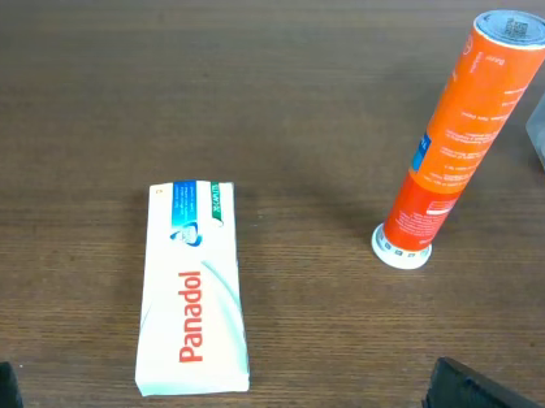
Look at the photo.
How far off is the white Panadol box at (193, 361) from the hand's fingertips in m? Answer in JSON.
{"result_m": 0.099}
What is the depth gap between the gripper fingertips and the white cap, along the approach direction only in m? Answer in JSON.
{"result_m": 0.147}
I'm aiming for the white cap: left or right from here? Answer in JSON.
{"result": "right"}
